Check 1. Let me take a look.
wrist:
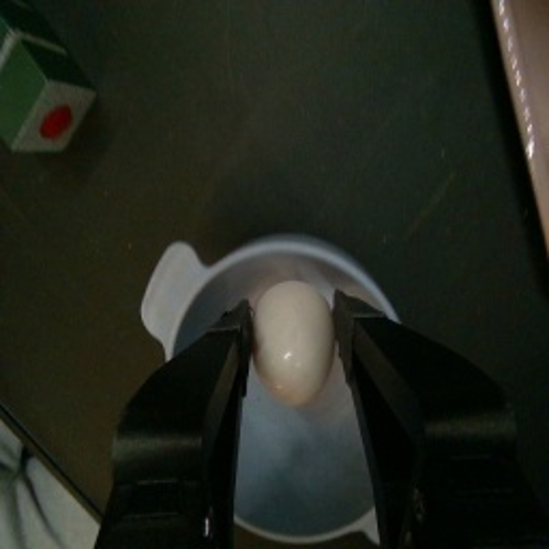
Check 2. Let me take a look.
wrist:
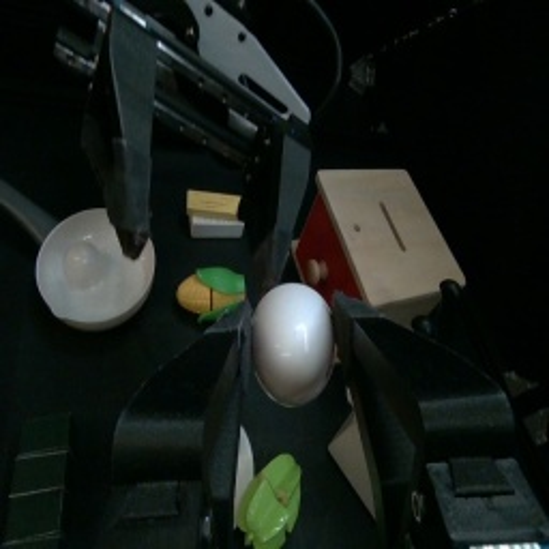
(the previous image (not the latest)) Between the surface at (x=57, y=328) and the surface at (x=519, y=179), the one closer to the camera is the surface at (x=519, y=179).
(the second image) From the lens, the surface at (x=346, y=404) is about 40 cm away.
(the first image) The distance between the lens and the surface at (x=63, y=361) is 26 cm.
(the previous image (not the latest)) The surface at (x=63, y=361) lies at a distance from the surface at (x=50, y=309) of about 3 cm.
